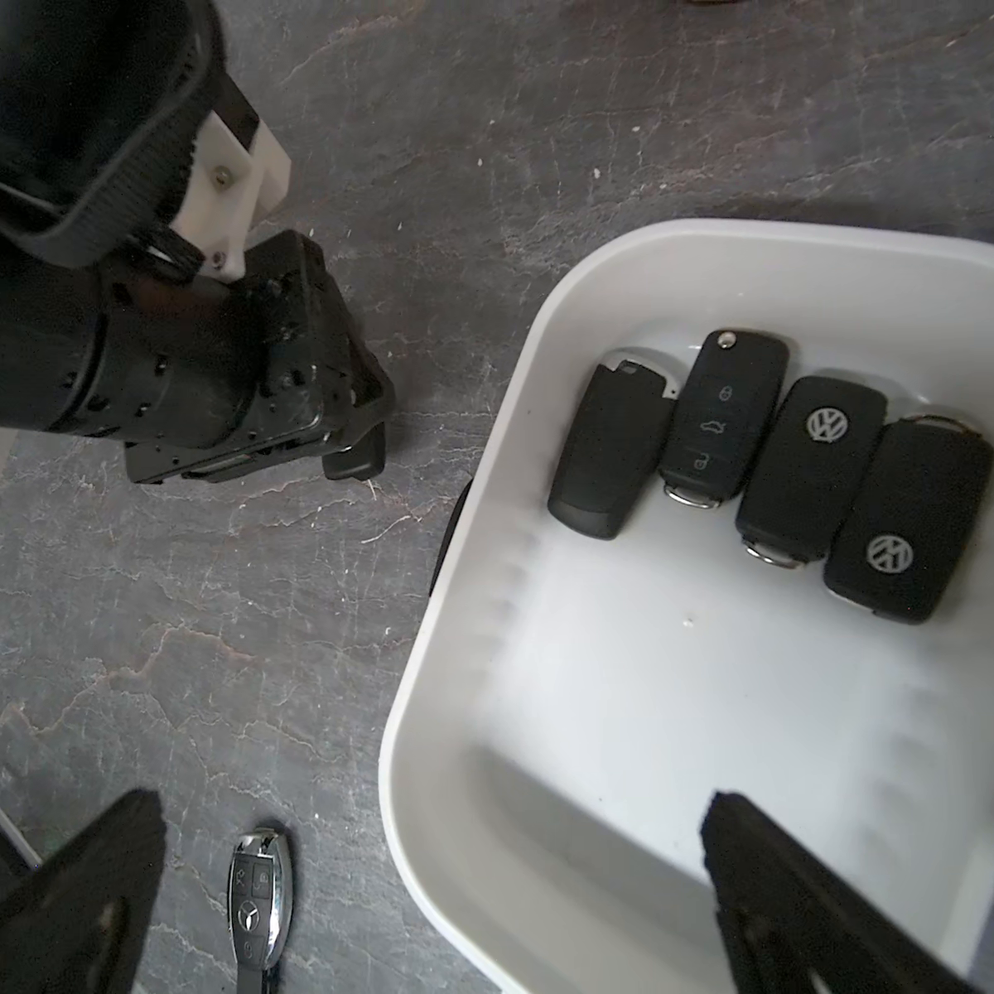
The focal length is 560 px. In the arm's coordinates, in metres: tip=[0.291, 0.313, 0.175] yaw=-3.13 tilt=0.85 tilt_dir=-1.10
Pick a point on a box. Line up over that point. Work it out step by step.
Box: pixel (666, 689)
Spot straight below the gripper: (611, 731)
Error right in the picture ≈ 0.022 m
Error up in the picture ≈ 0.017 m
Picture right, in the arm's axes = (cos(yaw), sin(yaw)) = (cos(-3.13), sin(-3.13)) = (-1.000, -0.012)
Picture up, in the arm's axes = (-sin(yaw), cos(yaw)) = (0.012, -1.000)
Move = error right · picture right + error up · picture up = 0.022 · (-1.000, -0.012) + 0.017 · (0.012, -1.000) = (-0.022, -0.017) m
Target = tip + move = (0.291, 0.313) + (-0.022, -0.017) = (0.269, 0.296) m
Length of the move = √((-0.022)² + (-0.017)²) = 0.028 m
Already lined up (within 0.02 m)? 0.028 ≥ 0.02, so no
